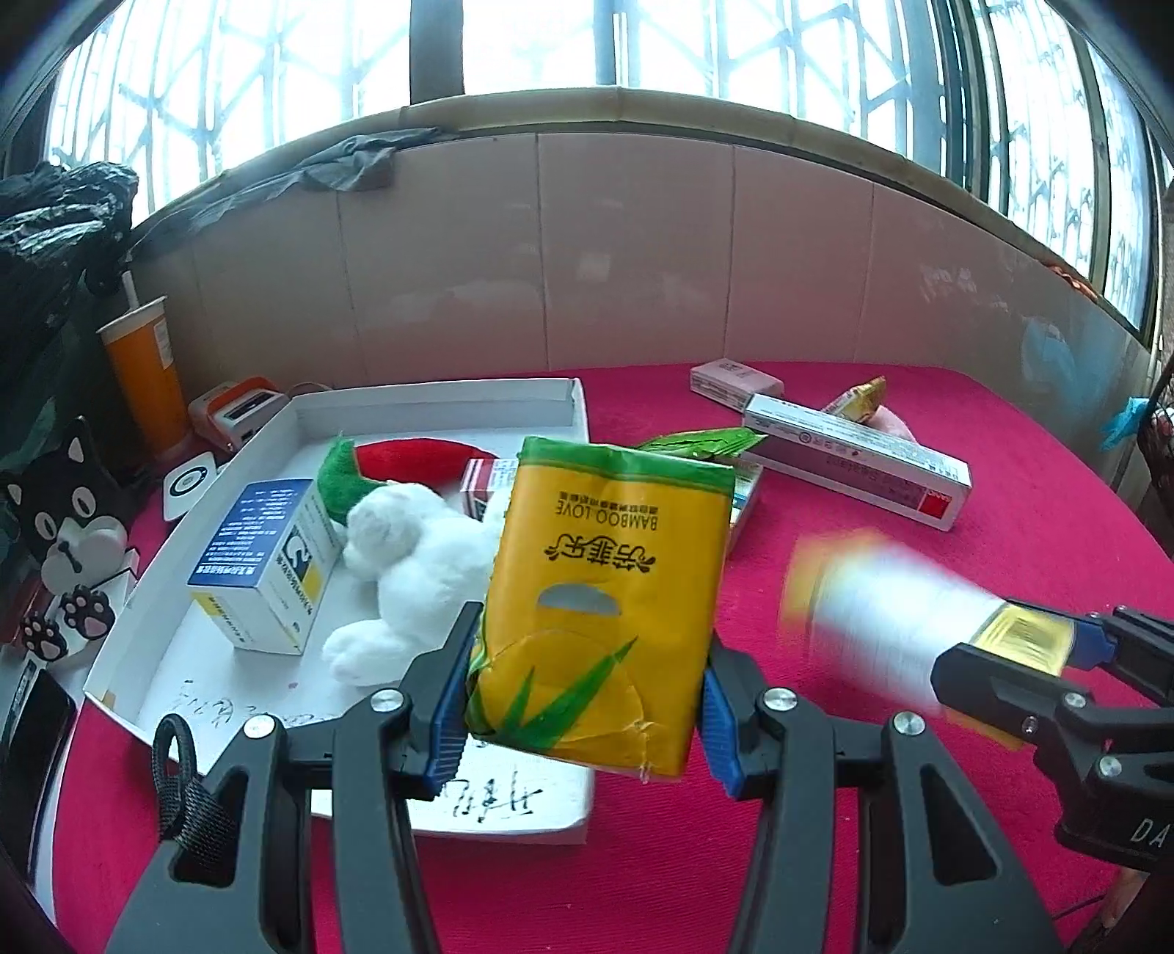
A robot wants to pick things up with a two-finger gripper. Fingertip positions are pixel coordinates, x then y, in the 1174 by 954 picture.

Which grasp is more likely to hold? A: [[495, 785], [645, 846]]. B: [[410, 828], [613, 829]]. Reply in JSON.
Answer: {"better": "B", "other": "slips"}

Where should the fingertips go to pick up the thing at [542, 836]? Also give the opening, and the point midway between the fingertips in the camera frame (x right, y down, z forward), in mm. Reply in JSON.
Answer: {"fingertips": [[503, 804], [536, 882]], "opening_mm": 31, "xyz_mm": [-20, 113, 114]}

